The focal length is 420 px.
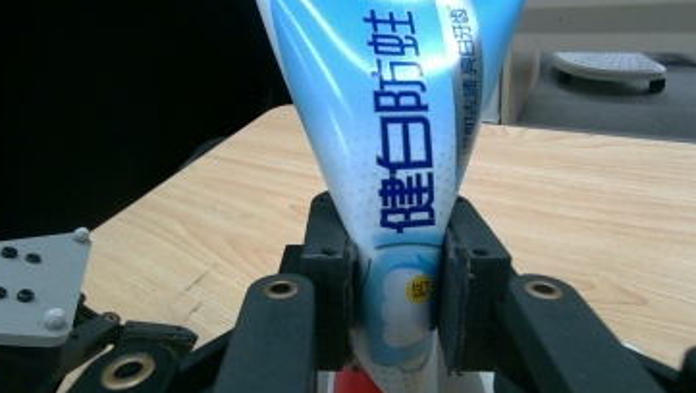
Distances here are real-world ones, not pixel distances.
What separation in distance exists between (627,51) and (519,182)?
116.9cm

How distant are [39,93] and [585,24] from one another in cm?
152.9

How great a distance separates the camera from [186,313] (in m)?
0.280

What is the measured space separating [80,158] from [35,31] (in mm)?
351

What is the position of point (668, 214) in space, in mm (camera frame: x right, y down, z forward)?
(215, 12, 278)

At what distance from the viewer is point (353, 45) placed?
77 millimetres

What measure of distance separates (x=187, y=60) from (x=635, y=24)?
1.389 meters

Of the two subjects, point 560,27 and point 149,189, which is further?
point 149,189

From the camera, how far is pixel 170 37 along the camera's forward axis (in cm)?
137.7

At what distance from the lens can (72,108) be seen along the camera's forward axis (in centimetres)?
118.0

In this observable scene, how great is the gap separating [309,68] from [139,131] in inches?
57.72

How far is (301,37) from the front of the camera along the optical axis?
77mm

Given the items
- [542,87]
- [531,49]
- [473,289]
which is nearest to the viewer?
[473,289]

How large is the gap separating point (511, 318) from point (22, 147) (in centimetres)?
136.6

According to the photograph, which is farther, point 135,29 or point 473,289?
point 135,29

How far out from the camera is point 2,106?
3.426 ft

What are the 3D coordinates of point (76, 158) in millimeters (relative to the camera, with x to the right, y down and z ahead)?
(-792, -109, 1218)

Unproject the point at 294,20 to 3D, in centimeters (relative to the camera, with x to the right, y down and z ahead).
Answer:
(-1.0, -3.2, 7.7)

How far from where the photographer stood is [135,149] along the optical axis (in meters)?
1.372

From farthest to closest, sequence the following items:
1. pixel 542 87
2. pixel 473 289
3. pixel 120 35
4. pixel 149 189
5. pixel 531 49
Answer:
pixel 542 87, pixel 149 189, pixel 531 49, pixel 120 35, pixel 473 289

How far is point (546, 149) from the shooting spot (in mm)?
366

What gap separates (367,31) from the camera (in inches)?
3.04
